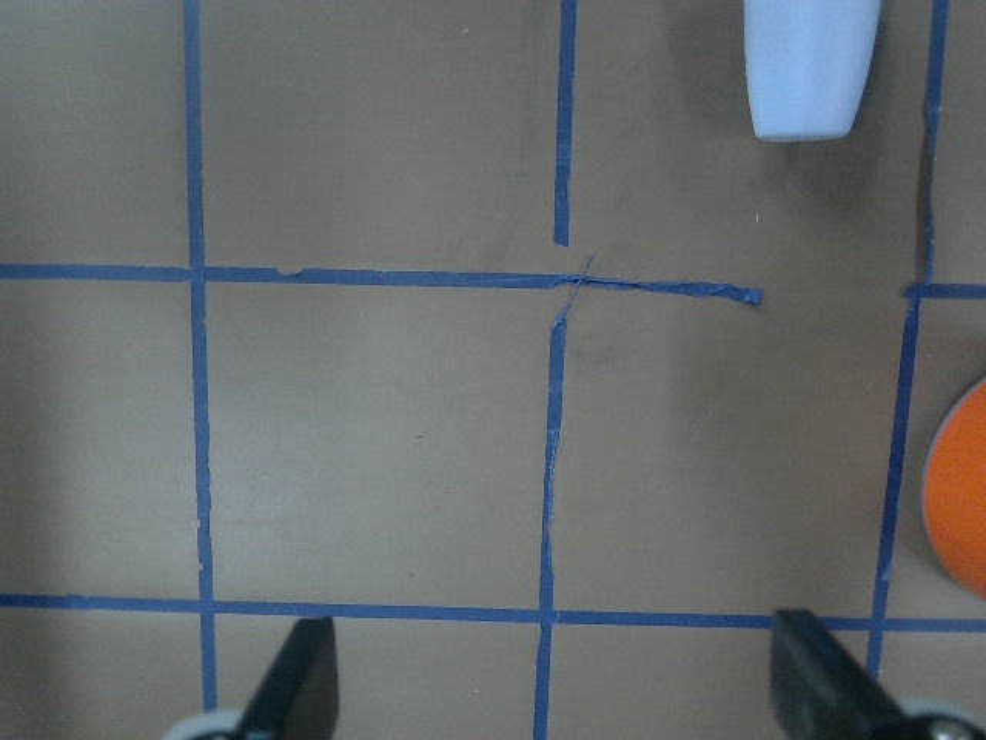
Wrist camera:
Q: The gripper needs to line up with the cup at (809, 70); what side-to-side move does that take?
(a) 163 mm left
(b) 163 mm right
A: (b)
Q: How much should the hand move up or down, in its own frame, to line up with the cup at (809, 70)?
(a) 202 mm down
(b) 202 mm up
A: (b)
Q: Determine the axial distance between the fingertips and the cup at (809, 70).
(a) 394 mm
(b) 583 mm
(c) 266 mm
(d) 862 mm
A: (c)
